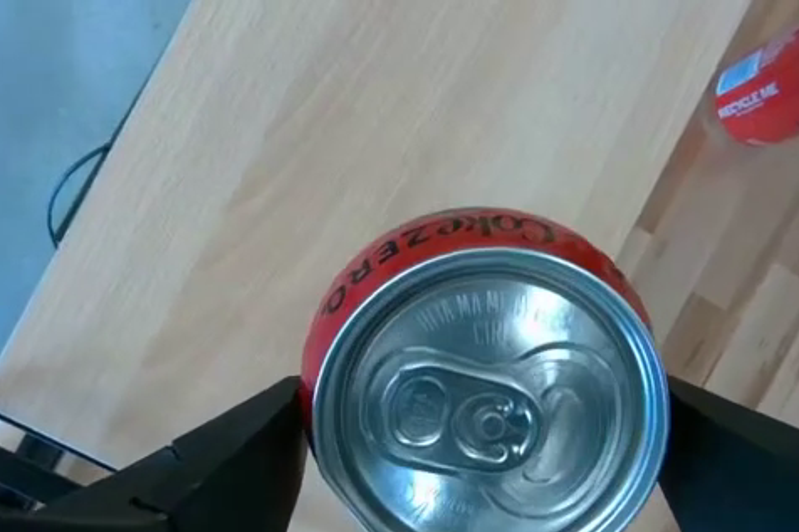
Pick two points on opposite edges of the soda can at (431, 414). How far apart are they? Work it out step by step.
Physical size ≈ 5.4 cm
Edge pixels: (314, 453), (651, 344)
Size in the image = √((651 - 314)² + (453 - 344)²) = 354 px
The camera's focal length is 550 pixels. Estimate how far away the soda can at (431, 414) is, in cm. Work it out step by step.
Distance = focal length × physical size / size in the image = 550 × 5.4 / 354 = 8.4 cm
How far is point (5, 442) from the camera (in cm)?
21.3
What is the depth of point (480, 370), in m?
0.080
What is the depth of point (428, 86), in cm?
21.9
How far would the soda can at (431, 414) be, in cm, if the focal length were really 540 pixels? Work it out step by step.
Distance = focal length × physical size / size in the image = 540 × 5.4 / 354 = 8.2 cm
